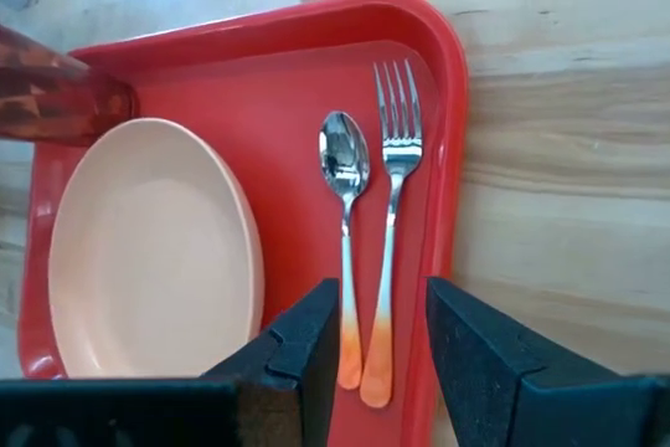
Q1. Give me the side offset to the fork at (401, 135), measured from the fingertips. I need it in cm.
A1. right 2.1

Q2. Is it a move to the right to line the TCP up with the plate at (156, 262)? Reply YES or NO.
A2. NO

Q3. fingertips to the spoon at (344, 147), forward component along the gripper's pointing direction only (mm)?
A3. 168

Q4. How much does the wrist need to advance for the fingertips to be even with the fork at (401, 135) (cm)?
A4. 15.7

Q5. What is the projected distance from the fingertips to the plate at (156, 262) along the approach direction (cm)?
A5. 21.4

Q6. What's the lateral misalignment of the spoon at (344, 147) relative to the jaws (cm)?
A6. left 1.5

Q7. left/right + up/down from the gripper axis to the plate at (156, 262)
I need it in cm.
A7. left 17.7, then down 9.6

